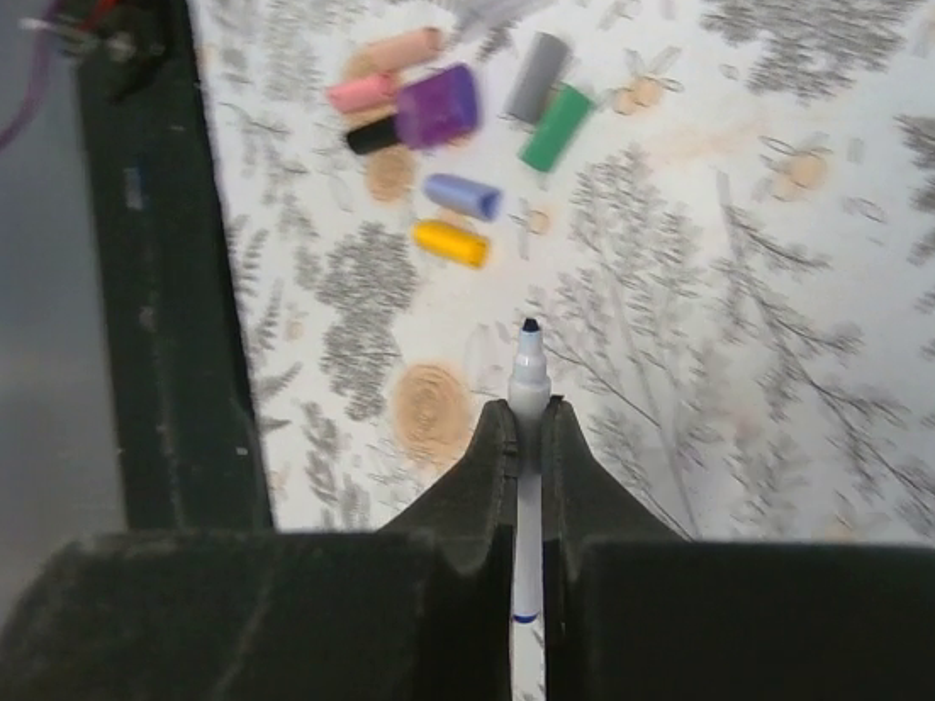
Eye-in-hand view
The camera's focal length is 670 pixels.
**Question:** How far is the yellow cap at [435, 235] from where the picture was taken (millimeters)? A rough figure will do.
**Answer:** Roughly 258 mm.

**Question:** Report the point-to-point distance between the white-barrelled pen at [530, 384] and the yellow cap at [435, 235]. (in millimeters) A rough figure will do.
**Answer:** Close to 139 mm.

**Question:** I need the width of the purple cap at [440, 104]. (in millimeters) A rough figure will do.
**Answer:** It measures about 34 mm.

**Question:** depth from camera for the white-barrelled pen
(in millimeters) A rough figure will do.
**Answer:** I'd estimate 133 mm.

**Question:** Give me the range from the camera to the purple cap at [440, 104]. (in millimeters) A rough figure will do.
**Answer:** It's about 255 mm away.

